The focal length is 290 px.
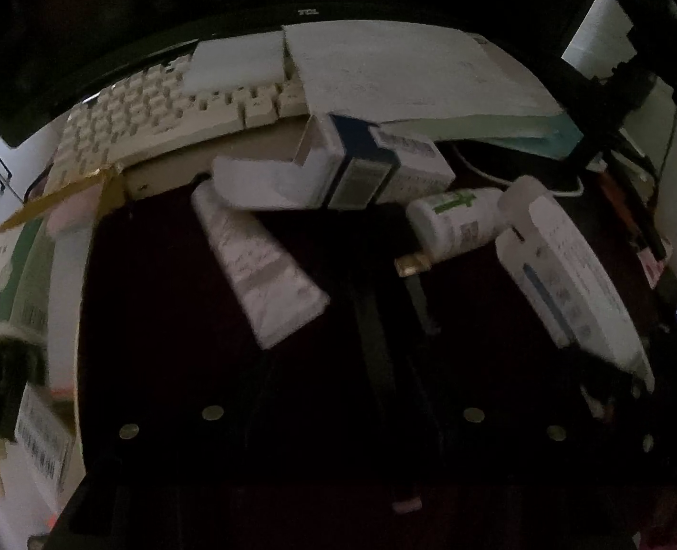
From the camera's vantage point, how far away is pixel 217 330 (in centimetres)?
12.2

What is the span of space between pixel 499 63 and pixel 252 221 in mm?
264

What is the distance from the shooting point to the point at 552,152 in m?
0.171

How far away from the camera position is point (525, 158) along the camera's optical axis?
17.2cm

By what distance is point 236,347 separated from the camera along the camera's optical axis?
0.389 feet

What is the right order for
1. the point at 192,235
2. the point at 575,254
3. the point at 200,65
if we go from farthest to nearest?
the point at 200,65 > the point at 192,235 > the point at 575,254

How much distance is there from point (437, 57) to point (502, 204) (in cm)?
15.1

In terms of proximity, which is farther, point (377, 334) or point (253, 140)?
point (253, 140)

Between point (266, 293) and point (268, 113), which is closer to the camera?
point (266, 293)

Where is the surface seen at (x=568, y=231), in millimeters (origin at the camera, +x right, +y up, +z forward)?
(107, 22, 105)

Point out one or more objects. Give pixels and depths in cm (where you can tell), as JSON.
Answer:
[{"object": "cream keyboard", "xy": [152, 111], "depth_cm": 16.6}, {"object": "dark monitor", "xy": [152, 21]}, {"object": "tabletop", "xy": [162, 274], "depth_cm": 13.3}]

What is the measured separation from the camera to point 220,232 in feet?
0.452

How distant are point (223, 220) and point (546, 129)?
242 mm

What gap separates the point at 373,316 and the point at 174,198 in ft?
0.444

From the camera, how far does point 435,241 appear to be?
0.127 metres

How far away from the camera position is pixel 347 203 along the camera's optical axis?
0.443ft

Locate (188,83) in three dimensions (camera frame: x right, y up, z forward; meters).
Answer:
(-0.110, 0.143, 0.163)

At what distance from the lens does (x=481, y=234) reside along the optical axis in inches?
5.26
